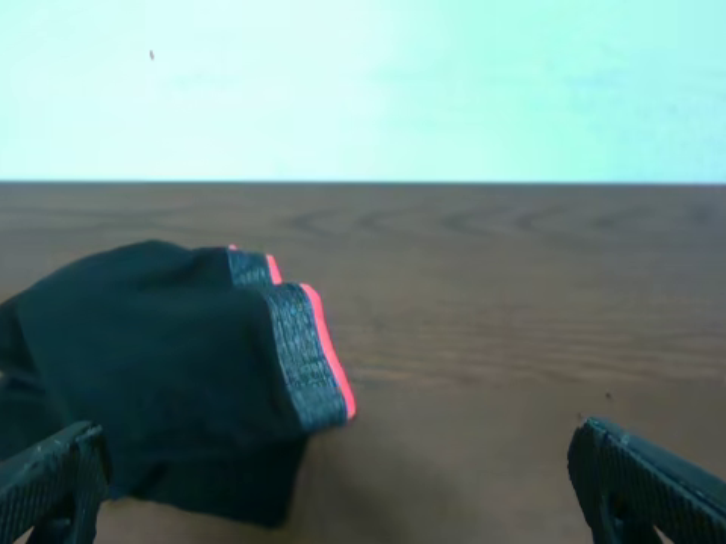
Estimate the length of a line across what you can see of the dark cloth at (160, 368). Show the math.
True span ~ 18.6 cm
Edge pixels: (136, 495), (184, 247)
Span in the image = sqrt((184 - 136)**2 + (495 - 247)**2) = 253 px
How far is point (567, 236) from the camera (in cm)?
60.6
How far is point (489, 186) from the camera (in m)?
0.693
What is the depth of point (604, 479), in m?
0.085
